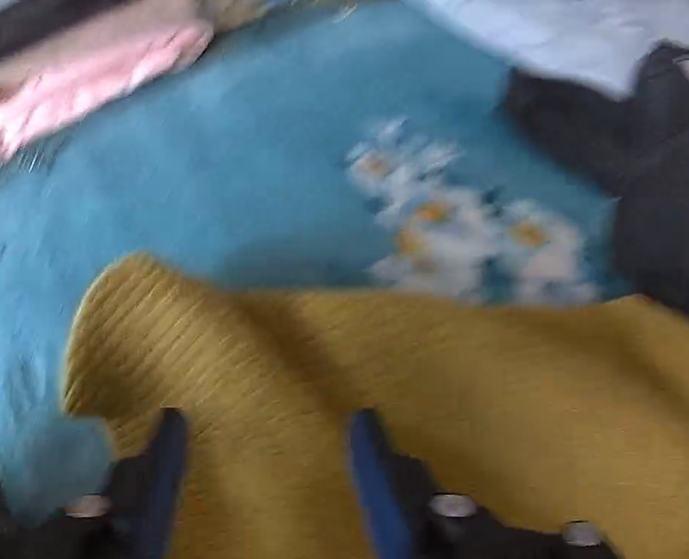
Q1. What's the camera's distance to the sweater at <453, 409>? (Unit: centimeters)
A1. 22.4 centimeters

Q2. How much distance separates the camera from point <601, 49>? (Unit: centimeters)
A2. 37.2 centimeters

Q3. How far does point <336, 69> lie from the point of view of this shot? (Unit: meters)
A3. 0.417 meters

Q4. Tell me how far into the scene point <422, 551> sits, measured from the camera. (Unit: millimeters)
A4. 70 millimeters

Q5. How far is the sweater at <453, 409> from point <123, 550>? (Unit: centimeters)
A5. 18.9 centimeters

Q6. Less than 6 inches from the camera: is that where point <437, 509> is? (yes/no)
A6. yes

